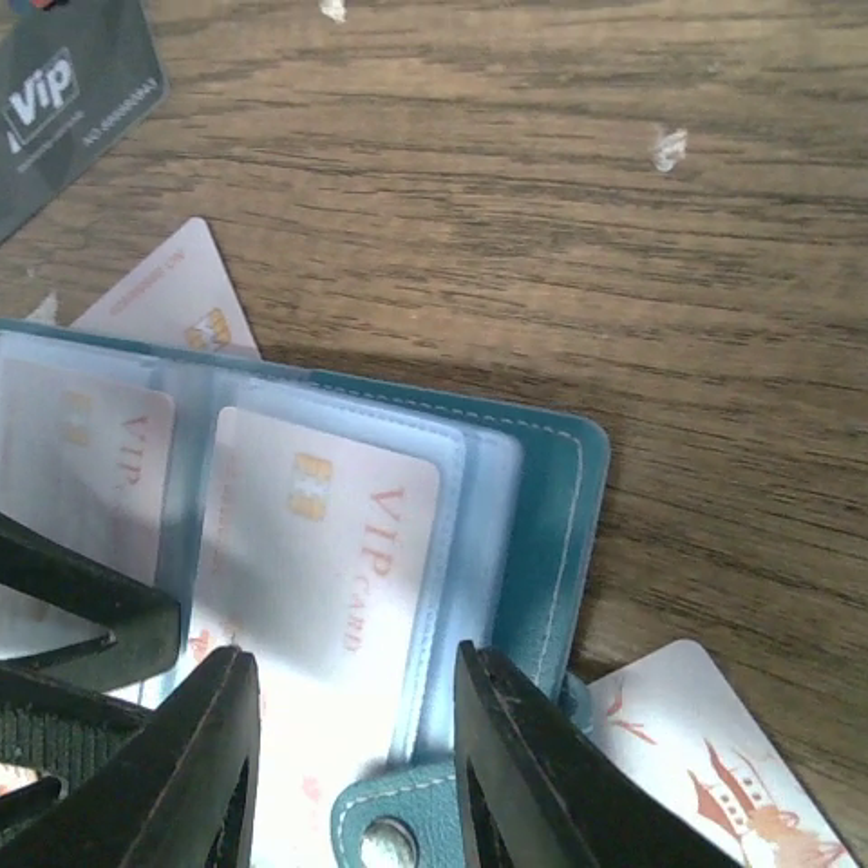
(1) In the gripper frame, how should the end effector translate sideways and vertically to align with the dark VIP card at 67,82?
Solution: 7.7 cm to the left; 7.7 cm up
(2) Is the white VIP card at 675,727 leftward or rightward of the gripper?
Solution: right
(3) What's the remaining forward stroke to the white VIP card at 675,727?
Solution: 0.9 cm
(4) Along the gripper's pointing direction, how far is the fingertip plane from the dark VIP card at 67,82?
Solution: 13.6 cm
